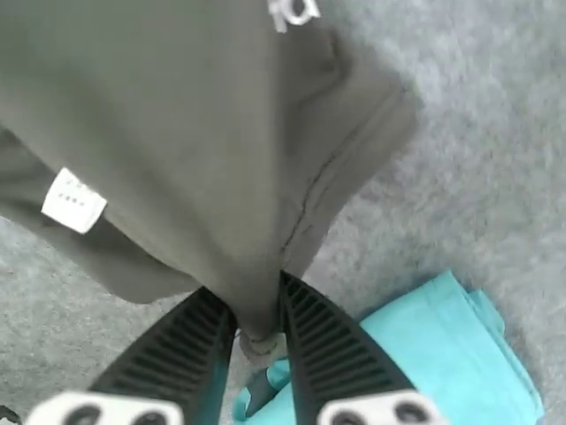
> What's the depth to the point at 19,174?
approx. 174 mm
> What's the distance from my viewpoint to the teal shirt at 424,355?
approx. 227 mm
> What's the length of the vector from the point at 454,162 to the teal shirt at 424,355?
approx. 109 mm
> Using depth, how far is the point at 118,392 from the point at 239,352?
approx. 174 mm
